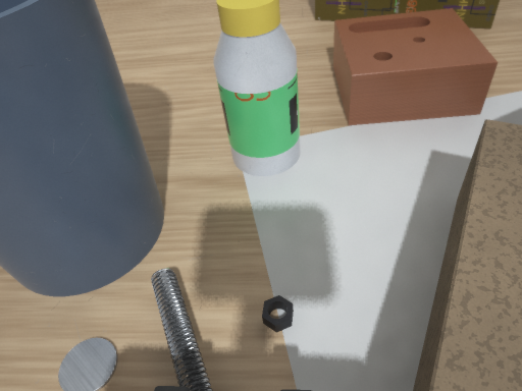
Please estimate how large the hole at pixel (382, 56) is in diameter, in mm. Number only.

12

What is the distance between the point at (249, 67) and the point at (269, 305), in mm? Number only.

114

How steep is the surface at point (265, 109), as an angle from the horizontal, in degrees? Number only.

90

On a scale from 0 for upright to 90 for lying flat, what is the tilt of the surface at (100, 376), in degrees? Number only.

89

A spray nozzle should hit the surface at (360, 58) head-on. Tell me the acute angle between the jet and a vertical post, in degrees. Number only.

0

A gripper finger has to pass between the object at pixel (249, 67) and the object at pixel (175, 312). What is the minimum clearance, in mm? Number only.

82

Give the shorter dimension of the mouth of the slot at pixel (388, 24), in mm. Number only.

17

